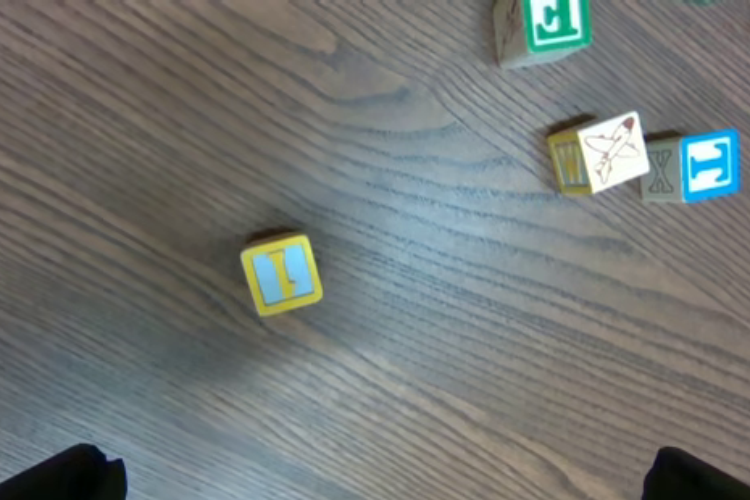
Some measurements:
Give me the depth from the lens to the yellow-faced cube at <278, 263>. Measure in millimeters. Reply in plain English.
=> The camera is separated from the yellow-faced cube at <278, 263> by 224 millimeters.
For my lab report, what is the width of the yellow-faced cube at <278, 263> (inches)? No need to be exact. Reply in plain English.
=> Side to side, the width of the yellow-faced cube at <278, 263> is about 1 inch.
